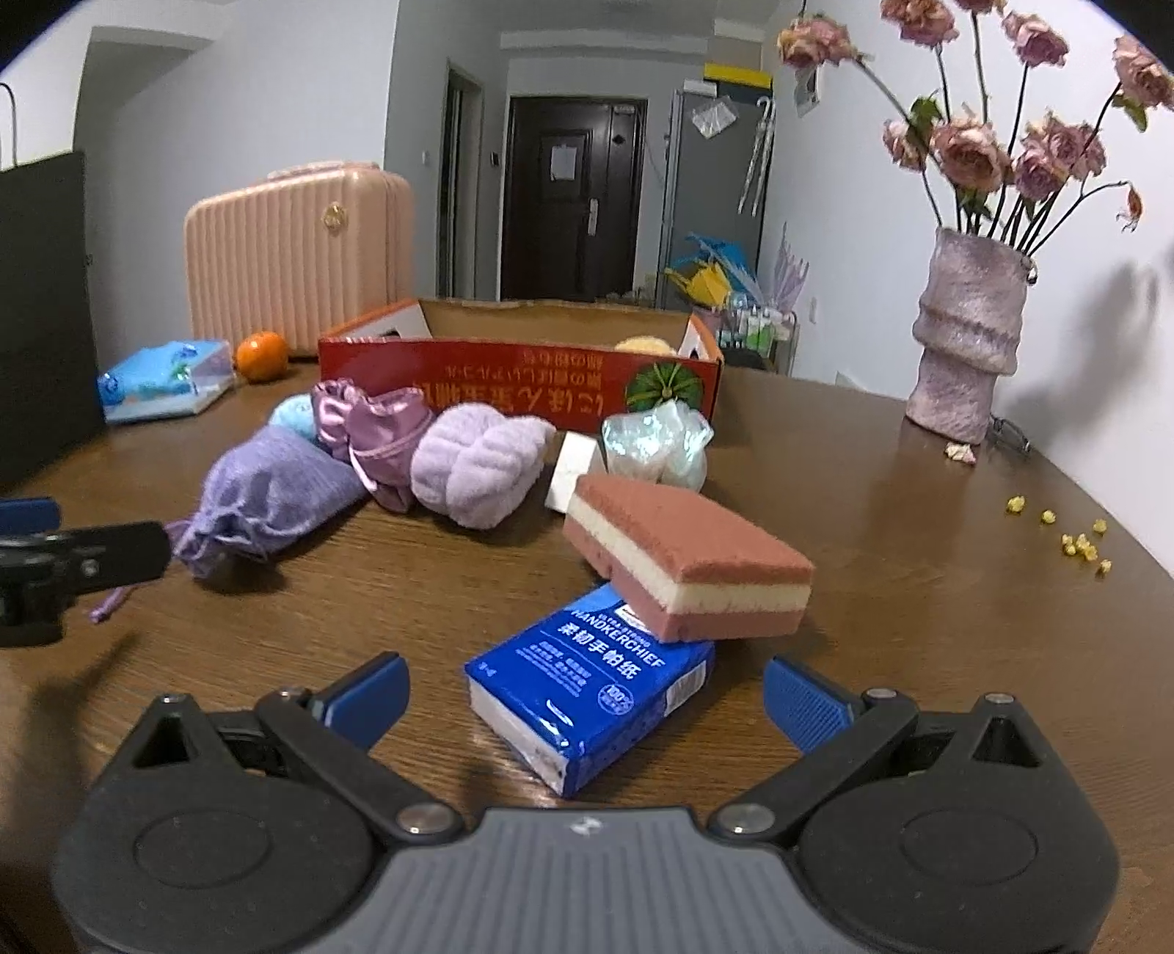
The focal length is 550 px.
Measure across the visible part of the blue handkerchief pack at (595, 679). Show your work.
Physical size: about 5.5 cm
Edge pixels: (545, 618), (643, 738)
Size in the image = sqrt((643 - 545)^2 + (738 - 618)^2) = 155 px
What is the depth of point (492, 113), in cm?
339.0
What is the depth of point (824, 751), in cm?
7.0
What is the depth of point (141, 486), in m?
0.31
